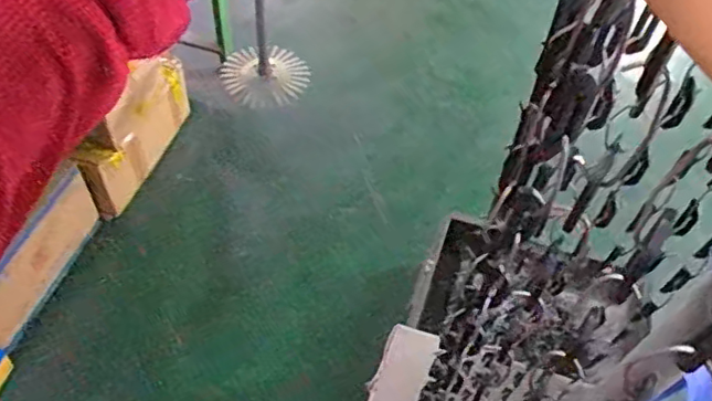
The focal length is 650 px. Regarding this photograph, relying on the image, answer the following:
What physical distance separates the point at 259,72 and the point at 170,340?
73.2 cm

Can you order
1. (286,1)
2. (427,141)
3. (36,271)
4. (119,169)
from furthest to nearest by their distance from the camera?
(286,1), (427,141), (119,169), (36,271)

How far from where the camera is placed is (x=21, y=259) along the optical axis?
4.880ft

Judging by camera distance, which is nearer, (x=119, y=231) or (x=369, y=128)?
(x=119, y=231)

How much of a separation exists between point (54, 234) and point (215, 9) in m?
0.79

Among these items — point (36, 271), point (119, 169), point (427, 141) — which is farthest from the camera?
point (427, 141)

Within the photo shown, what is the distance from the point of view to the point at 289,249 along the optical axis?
6.008 ft

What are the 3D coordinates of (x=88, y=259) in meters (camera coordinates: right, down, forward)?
(-0.705, 0.154, 1.716)

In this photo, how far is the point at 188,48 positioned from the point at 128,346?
0.92m

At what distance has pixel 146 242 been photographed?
5.756 ft

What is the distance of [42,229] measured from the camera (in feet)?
4.85

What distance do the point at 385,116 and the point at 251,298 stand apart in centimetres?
75.9

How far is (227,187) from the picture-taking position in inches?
72.47

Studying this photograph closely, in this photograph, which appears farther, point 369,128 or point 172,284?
point 369,128

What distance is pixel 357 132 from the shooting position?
216.3 cm

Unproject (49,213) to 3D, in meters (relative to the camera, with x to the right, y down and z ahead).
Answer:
(-0.681, 0.029, 1.443)

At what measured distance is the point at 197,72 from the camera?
2.11 m

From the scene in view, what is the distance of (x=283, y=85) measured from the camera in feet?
5.24

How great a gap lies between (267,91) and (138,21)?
137.3 cm

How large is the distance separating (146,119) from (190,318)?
21.61 inches

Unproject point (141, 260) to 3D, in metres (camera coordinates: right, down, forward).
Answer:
(-0.577, 0.161, 1.751)

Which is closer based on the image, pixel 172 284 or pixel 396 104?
pixel 172 284

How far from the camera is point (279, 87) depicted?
159.1 cm
